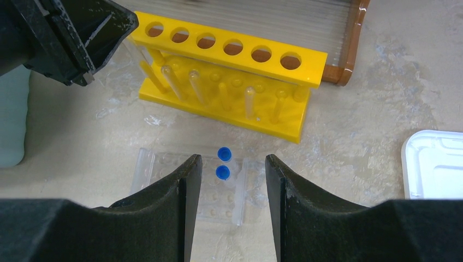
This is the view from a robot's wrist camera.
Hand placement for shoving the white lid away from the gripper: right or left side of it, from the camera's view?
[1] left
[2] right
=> 1
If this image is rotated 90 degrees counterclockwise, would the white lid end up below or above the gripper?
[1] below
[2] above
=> 2
